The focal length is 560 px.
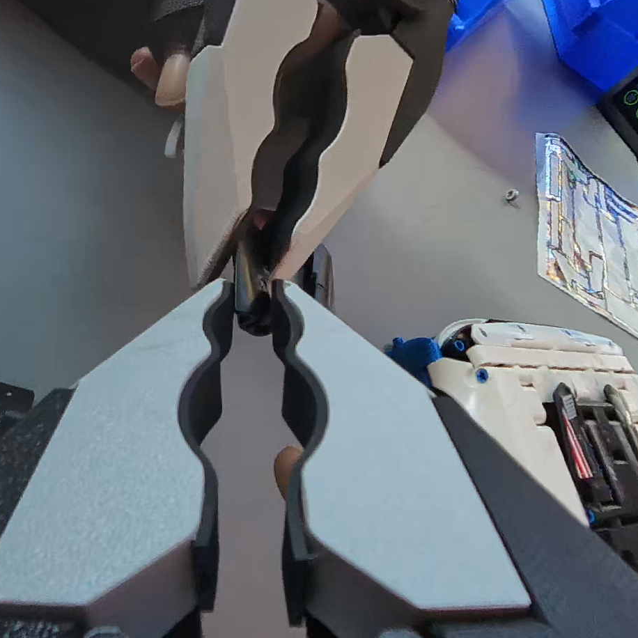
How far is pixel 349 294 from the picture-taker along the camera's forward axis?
270 mm

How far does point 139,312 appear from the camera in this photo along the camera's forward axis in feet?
0.670

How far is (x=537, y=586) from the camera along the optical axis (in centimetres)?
6.8

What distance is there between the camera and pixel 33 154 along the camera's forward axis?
21.1 centimetres

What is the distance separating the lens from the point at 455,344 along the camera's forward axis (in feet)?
0.773

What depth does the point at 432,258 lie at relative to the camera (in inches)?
12.62
